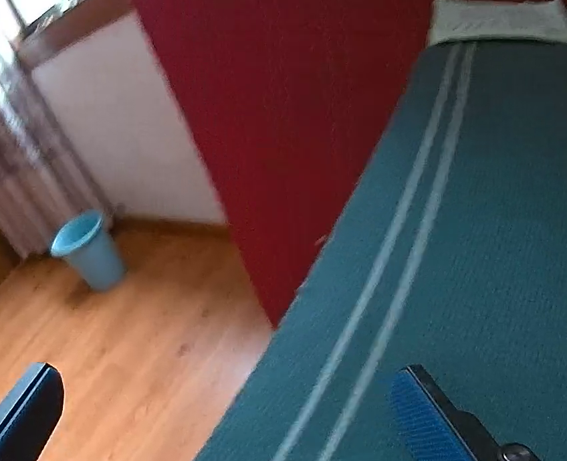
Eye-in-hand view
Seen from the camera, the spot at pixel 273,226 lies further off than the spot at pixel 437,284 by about 61.3 cm.
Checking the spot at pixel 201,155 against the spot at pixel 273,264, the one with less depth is the spot at pixel 201,155.
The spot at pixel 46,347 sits 135.4 cm from the camera.
